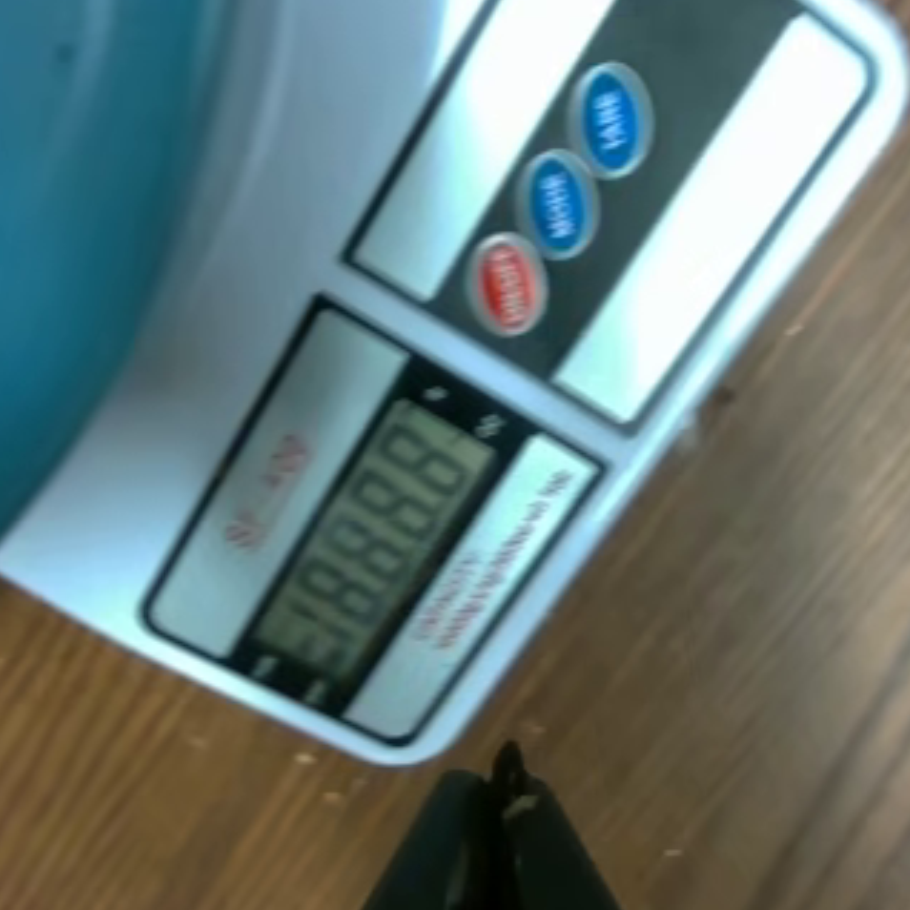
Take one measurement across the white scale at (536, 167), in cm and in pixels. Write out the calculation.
Actual size ≈ 8.5 cm
Opposite edges: (200, 179), (691, 412)
Apparent size = √((691 - 200)² + (412 - 179)²) = 543 px
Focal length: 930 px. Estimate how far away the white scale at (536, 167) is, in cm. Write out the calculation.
Distance = focal length × actual size / apparent size = 930 × 8.5 / 543 = 14.6 cm
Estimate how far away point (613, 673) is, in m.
0.19
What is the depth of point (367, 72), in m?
0.13
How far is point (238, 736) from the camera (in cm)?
19.4
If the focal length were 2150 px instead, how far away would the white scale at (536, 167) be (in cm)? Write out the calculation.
Distance = focal length × actual size / apparent size = 2150 × 8.5 / 543 = 33.7 cm
